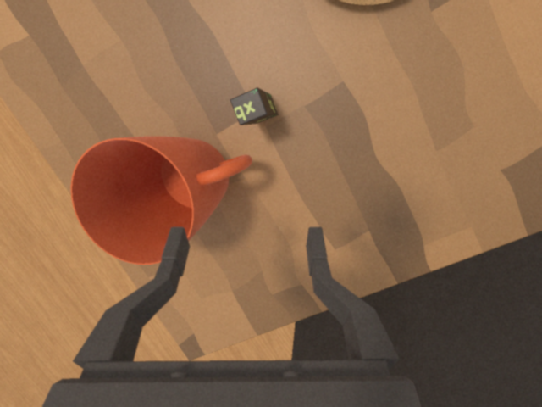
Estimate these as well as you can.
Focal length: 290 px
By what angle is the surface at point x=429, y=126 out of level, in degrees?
0

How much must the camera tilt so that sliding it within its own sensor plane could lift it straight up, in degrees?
71

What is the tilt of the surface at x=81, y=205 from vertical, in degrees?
1

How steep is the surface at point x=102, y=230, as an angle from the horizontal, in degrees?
89

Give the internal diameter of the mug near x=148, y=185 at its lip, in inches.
3.7

